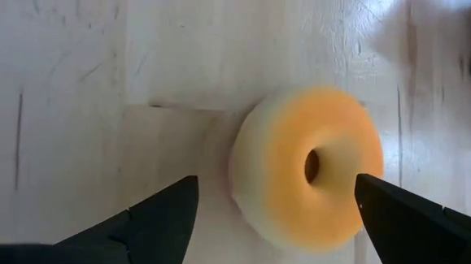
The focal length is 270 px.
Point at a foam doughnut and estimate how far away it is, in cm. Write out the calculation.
Position in the image: (306, 145)
Opposite edges: (273, 243), (336, 90)
Size in pixels = sqrt((336 - 273)^2 + (243 - 90)^2) = 165 px
Physical size ≈ 7.7 cm
Depth = focal length * physical size / size in pixels = 270 * 7.7 / 165 = 12.6 cm
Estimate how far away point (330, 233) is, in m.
0.123
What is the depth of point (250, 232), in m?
0.135
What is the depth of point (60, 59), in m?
0.101
